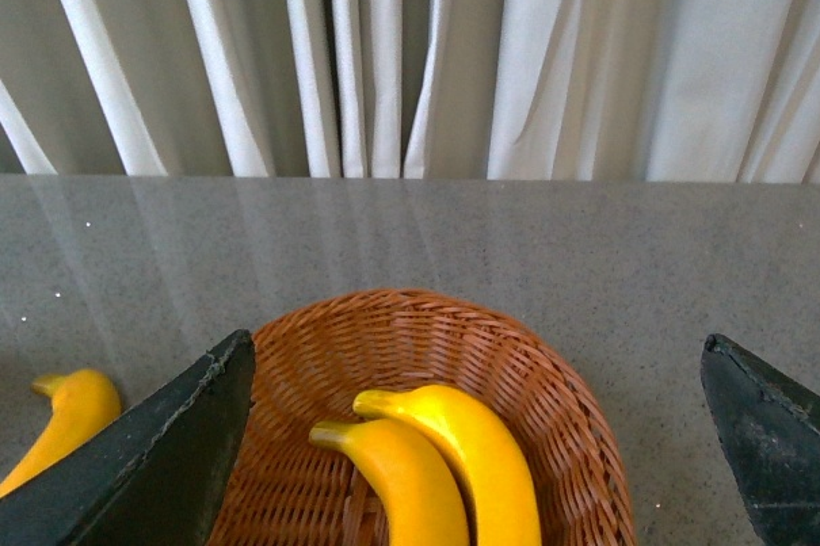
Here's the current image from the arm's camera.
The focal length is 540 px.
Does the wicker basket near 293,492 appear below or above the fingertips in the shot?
Below
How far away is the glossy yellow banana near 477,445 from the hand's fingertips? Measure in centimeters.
20.4 cm
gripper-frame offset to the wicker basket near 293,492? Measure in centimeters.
8.8 cm left / 21.3 cm down / 11.2 cm forward
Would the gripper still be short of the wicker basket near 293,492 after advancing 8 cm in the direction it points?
Yep
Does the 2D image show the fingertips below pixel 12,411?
Nope
